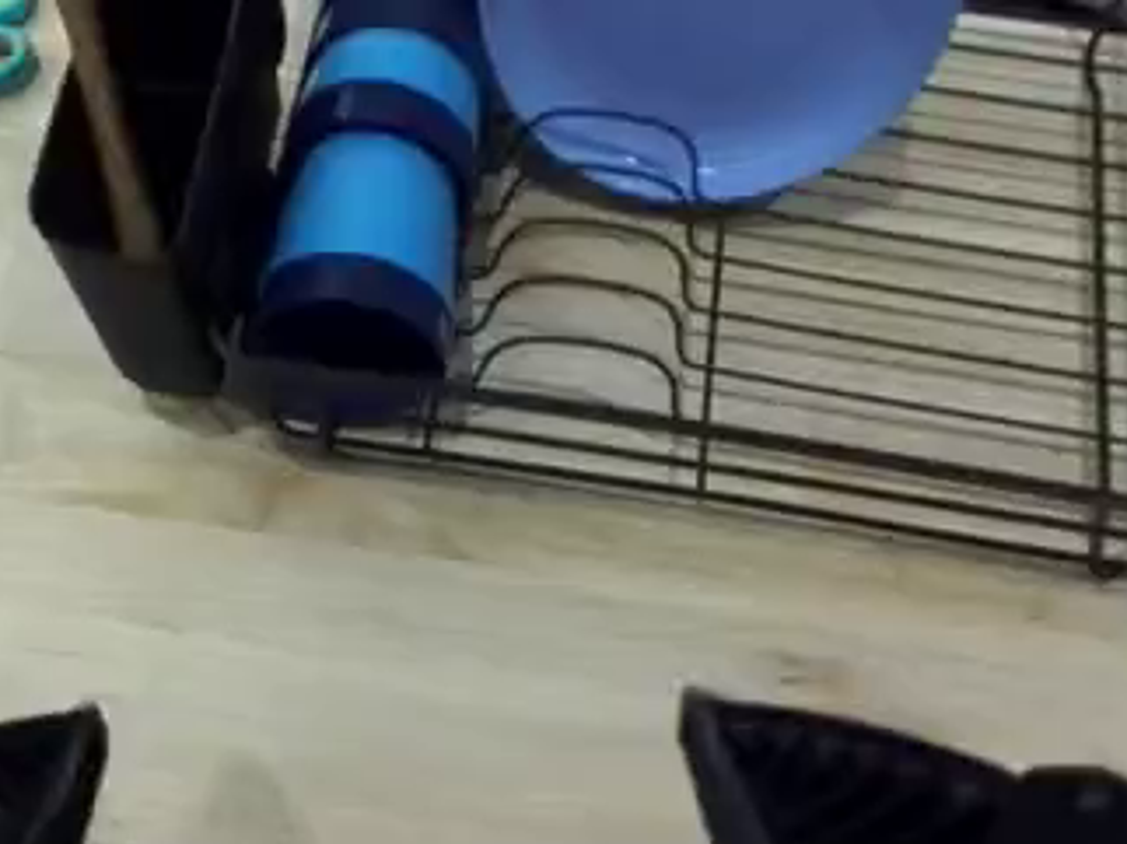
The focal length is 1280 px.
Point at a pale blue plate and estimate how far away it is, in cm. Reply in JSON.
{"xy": [775, 82], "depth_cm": 51.4}
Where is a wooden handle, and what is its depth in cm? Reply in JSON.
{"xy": [92, 68], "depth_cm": 41.7}
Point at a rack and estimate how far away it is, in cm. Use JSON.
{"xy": [939, 351], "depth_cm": 54.3}
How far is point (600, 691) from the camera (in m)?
0.492
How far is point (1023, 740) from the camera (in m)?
0.487
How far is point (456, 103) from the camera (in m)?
0.485
